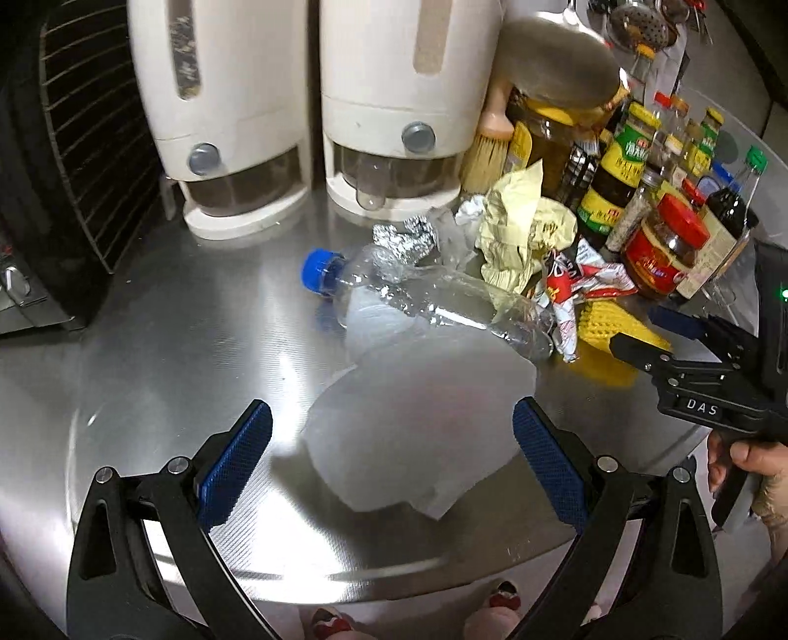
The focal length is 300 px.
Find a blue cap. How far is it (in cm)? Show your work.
Position in the image: (318, 261)
Endpoints: (308, 289), (326, 249)
Apparent span = √((326 − 308)² + (289 − 249)²) = 44 px
Real span ≈ 2.9 cm
Distance = focal length × real span ÷ apparent span = 300 × 2.9 ÷ 44 = 19.8 cm
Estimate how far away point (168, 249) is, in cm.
25.0
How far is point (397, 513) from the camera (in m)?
0.15
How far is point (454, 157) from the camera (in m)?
0.27
